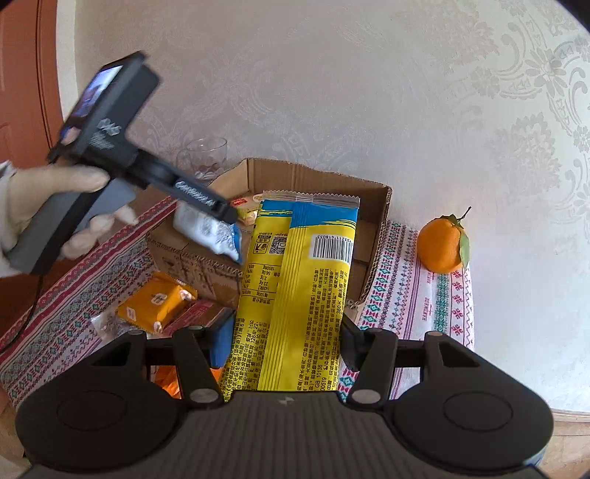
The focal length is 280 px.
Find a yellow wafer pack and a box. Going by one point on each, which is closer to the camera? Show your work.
Yellow wafer pack: at (302, 355), depth ≈ 11.6 cm
Box: at (216, 276), depth ≈ 27.7 cm
Comparison: 11.6 < 27.7
Closer: yellow wafer pack
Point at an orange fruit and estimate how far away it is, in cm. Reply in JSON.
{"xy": [443, 241], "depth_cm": 34.3}
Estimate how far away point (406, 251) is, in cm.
41.4
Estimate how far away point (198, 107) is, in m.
0.494
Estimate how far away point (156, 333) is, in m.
0.252
